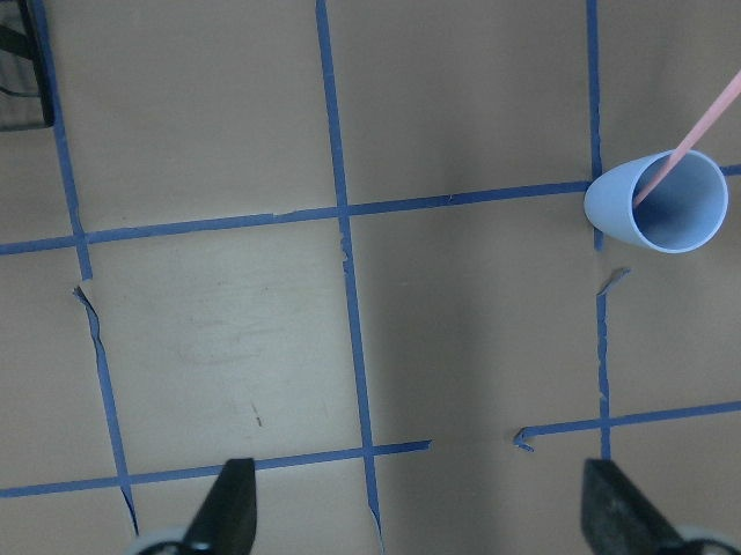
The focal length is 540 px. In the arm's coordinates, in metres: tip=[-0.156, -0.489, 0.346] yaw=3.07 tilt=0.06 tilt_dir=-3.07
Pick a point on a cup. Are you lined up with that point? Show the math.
Cup: at (680, 216)
Spot straight below the gripper: (368, 301)
Gap right in the image ≈ 0.263 m
Gap up in the image ≈ 0.074 m
Image right, in the arm's axes = (cos(yaw), sin(yaw)) = (cos(3.07), sin(3.07)) = (-0.997, 0.072)
Image up, in the arm's axes = (-sin(yaw), cos(yaw)) = (-0.072, -0.997)
Move = gap right · image right + gap up · image up = 0.263 · (-0.997, 0.072) + 0.074 · (-0.072, -0.997) = (-0.268, -0.055) m
New position = tip + move = (-0.156, -0.489) + (-0.268, -0.055) = (-0.424, -0.544) m
Distance to move = √((-0.268)² + (-0.055)²) = 0.274 m
Lined up (within 0.02 m)? 0.274 ≥ 0.02, so no
